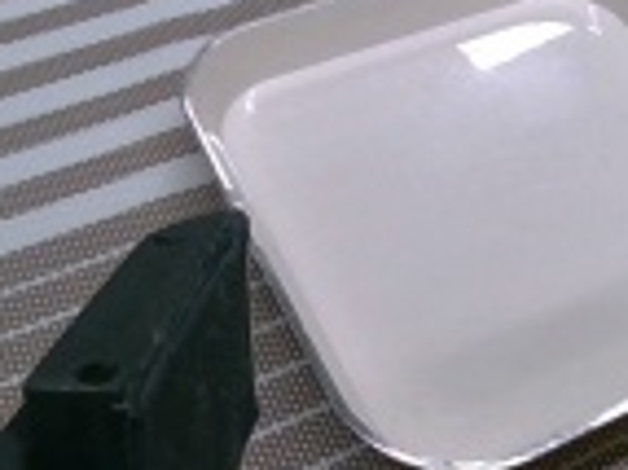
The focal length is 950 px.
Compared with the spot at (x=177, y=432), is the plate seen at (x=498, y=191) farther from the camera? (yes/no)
yes
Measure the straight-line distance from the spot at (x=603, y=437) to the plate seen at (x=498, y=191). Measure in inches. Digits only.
2.9
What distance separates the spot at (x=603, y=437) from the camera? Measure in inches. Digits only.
8.2
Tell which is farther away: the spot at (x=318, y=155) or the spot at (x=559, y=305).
spot at (x=318, y=155)
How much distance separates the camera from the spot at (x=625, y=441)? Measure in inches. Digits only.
8.2
